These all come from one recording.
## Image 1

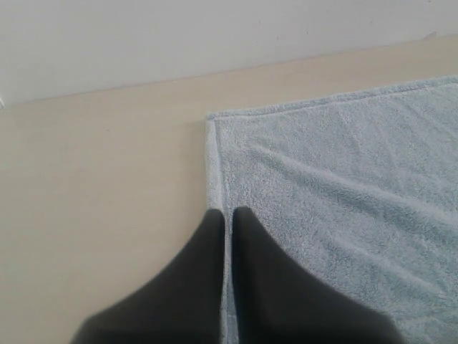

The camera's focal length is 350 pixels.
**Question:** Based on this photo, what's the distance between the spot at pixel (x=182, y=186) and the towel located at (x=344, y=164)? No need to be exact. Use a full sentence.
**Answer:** The spot at pixel (x=182, y=186) and the towel located at (x=344, y=164) are 19 cm apart.

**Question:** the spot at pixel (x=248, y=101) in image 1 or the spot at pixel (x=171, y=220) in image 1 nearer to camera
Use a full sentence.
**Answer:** Of the two, the spot at pixel (x=248, y=101) in image 1 and the spot at pixel (x=171, y=220) in image 1, the one nearest the camera is the spot at pixel (x=171, y=220) in image 1.

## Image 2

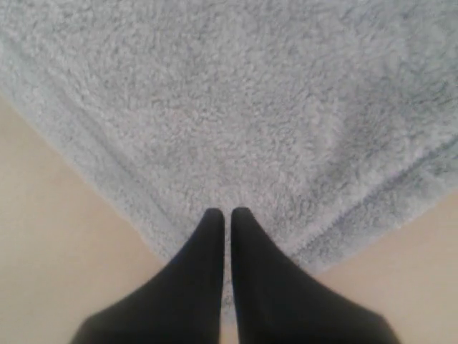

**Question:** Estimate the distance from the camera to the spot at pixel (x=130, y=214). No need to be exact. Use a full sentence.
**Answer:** The camera is separated from the spot at pixel (x=130, y=214) by 16 cm.

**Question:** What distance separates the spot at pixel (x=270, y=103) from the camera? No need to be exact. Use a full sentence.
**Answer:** Relative to the camera, the spot at pixel (x=270, y=103) sits at a depth of 14 cm.

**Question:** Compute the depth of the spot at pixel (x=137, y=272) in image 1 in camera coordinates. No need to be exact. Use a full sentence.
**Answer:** Along the camera's viewing axis, the spot at pixel (x=137, y=272) in image 1 is 33 cm out.

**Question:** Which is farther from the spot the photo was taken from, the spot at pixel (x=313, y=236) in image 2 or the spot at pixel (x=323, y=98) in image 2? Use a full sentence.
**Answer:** Of the spot at pixel (x=313, y=236) in image 2 and the spot at pixel (x=323, y=98) in image 2, the more remote from the camera is the spot at pixel (x=313, y=236) in image 2.

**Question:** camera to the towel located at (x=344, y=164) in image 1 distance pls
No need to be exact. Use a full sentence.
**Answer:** Looking through the camera, the towel located at (x=344, y=164) in image 1 is about 40 cm away.

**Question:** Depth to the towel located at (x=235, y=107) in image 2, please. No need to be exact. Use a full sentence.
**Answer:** Looking through the camera, the towel located at (x=235, y=107) in image 2 is about 14 cm away.

